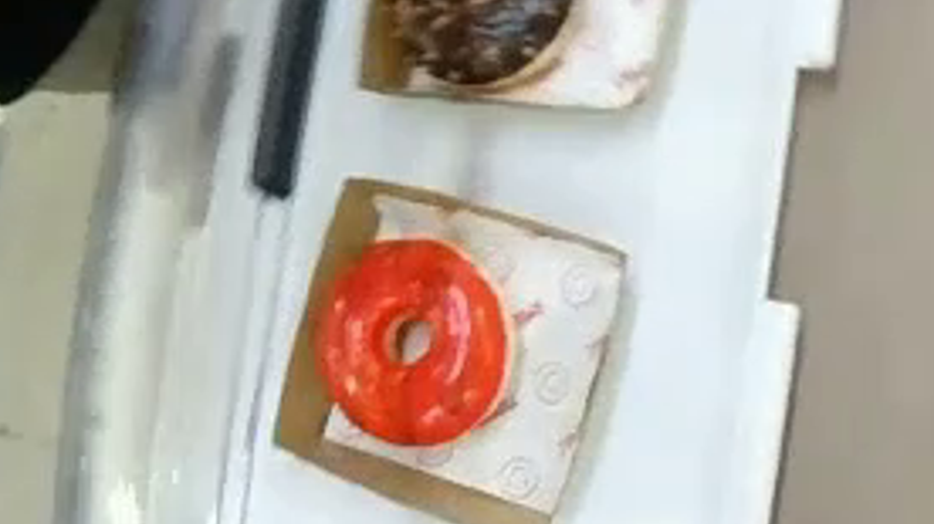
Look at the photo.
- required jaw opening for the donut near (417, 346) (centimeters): 8.8
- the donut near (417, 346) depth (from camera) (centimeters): 54.6
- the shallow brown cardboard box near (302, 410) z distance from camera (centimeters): 54.8
